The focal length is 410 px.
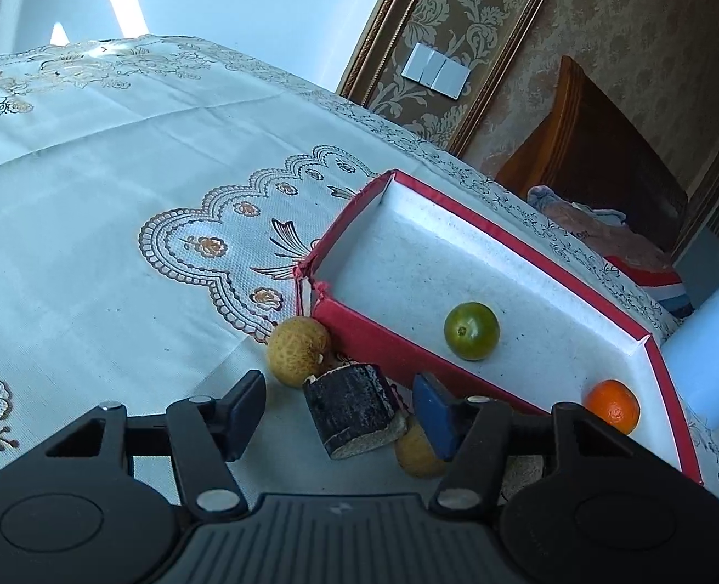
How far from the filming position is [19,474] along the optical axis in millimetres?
51

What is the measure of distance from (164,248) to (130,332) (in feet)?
0.21

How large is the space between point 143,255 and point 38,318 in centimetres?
6.9

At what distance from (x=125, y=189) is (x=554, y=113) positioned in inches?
47.34

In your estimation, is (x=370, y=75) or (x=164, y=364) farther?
(x=370, y=75)

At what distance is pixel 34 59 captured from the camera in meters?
0.30

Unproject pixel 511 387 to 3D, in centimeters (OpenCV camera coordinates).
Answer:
(9.7, 6.1, 24.3)

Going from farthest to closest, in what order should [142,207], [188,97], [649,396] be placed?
[188,97], [649,396], [142,207]

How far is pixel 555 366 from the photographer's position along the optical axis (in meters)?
0.28

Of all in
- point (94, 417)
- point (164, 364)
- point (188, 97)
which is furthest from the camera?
point (188, 97)

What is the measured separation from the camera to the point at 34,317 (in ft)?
0.44

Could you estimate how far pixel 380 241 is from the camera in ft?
0.99

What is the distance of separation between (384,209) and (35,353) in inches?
11.12

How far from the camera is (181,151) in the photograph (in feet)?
0.93

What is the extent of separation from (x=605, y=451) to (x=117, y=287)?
0.646 feet

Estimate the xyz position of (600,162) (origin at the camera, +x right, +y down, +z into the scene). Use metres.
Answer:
(0.875, -0.456, 1.242)

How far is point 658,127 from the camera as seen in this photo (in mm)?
1433

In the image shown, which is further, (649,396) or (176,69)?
(176,69)

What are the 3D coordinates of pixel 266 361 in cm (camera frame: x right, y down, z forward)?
(-4.1, 3.1, 18.0)

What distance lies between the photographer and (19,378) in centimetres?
11.3

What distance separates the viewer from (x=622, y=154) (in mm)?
1308

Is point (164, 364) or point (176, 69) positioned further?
point (176, 69)

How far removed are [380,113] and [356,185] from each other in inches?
24.71
